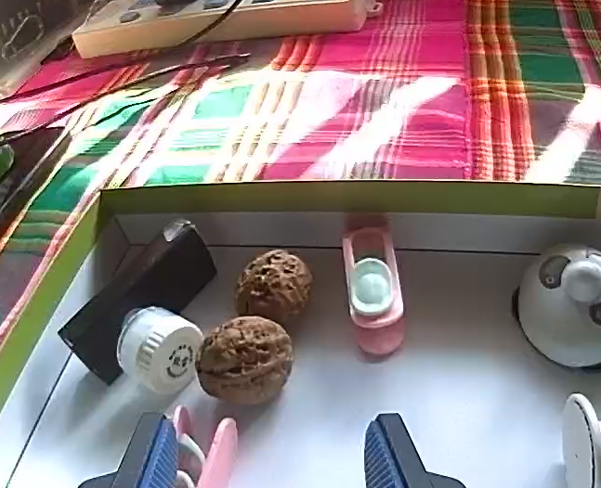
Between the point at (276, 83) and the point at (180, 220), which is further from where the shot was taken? The point at (276, 83) sits farther back.
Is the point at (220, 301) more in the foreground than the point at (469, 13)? yes
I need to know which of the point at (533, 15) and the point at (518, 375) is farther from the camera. Probably the point at (533, 15).
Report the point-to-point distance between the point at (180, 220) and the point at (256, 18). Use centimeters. ~21.7 cm
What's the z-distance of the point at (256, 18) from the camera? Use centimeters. About 39.1 cm from the camera.
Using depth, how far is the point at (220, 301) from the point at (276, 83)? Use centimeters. 16.9 cm
